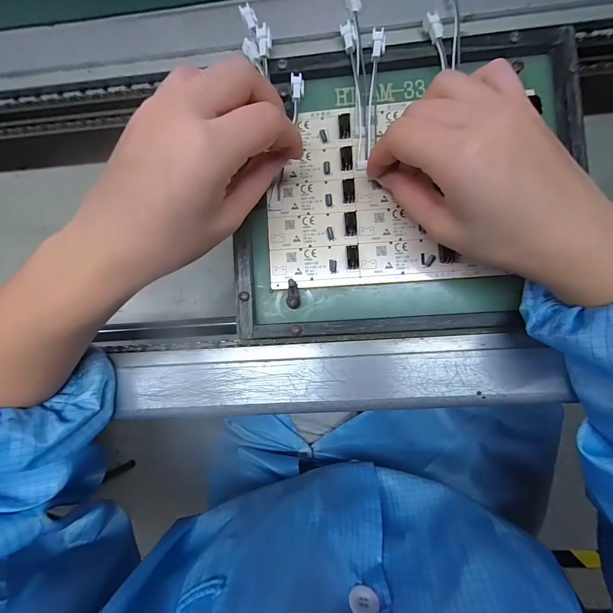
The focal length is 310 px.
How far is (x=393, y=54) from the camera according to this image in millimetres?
220

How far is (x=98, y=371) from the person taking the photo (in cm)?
21.0

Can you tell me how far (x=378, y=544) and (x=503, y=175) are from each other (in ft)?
0.886

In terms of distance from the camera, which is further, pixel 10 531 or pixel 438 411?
pixel 438 411

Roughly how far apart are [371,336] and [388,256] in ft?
0.194

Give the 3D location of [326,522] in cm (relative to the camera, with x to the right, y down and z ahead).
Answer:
(1.6, 17.0, 24.3)

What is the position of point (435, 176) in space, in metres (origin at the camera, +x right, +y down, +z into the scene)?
(0.064, -0.065, 0.154)

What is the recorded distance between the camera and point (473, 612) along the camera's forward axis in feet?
0.644

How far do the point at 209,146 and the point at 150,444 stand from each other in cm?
111.8

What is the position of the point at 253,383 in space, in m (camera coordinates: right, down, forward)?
(-0.037, 0.054, 0.215)

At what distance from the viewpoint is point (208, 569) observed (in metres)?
0.213

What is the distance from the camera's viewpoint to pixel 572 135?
20.5 cm

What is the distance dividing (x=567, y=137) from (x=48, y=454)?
386 millimetres

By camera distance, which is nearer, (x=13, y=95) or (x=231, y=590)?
(x=231, y=590)

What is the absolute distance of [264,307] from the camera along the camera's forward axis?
22.7cm

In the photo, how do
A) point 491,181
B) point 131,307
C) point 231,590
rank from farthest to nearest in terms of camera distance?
point 131,307, point 231,590, point 491,181

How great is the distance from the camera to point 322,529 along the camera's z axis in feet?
0.778

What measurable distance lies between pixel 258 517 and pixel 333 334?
0.167m

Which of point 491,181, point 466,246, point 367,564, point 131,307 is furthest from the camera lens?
point 131,307

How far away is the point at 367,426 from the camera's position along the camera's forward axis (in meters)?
0.426

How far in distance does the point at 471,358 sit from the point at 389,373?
0.181 ft

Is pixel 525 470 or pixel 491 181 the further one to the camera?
pixel 525 470

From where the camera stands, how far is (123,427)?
1027mm
